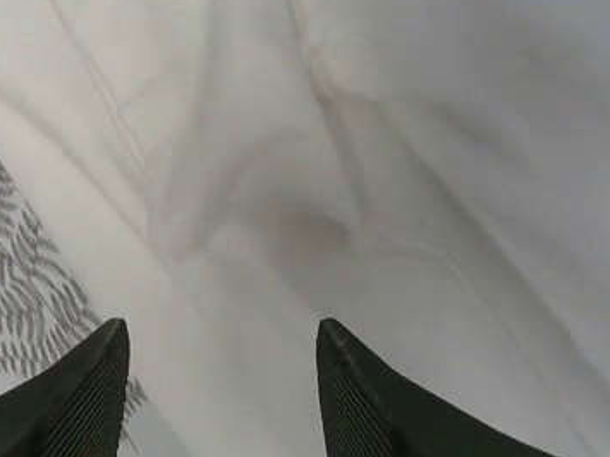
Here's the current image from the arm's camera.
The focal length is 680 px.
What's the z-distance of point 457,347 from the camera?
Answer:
0.199 m
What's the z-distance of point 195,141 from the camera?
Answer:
0.215 m
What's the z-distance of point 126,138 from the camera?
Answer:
0.223 m
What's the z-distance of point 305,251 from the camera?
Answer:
0.209 m
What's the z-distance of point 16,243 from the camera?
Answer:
0.249 m
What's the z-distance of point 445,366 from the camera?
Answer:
0.201 m
